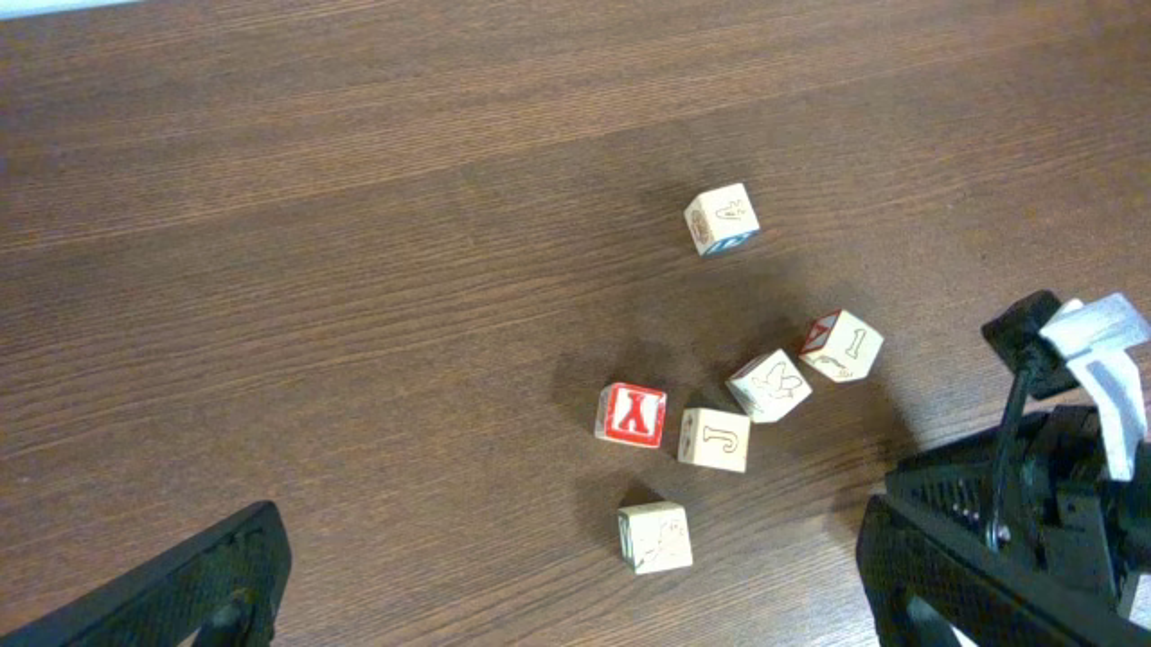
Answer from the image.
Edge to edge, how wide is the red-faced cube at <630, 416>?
I'd estimate 3.5 cm.
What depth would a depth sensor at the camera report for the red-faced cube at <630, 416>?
Close to 31.2 cm.
